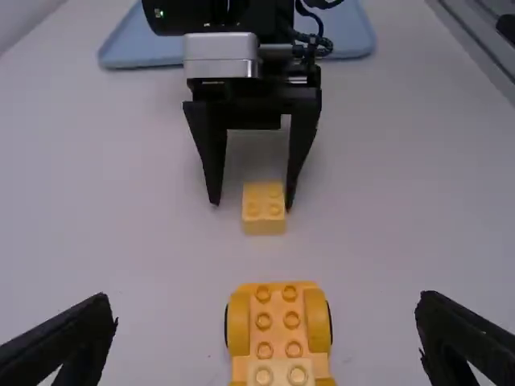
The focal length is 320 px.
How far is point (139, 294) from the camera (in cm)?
21.5
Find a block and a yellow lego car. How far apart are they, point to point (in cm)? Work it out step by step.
Block: pixel (263, 212), depth: about 23.2 cm
Yellow lego car: pixel (278, 322), depth: about 17.7 cm
Gap in the image plane: about 6.0 cm
Depth gap = 23.2 - 17.7 = 5.5 cm
Total distance = sqrt(gap in the image plane^2 + depth gap^2) = sqrt(6.0^2 + 5.5^2) = 8.1 cm
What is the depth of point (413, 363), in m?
0.179
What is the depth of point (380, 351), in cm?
18.4
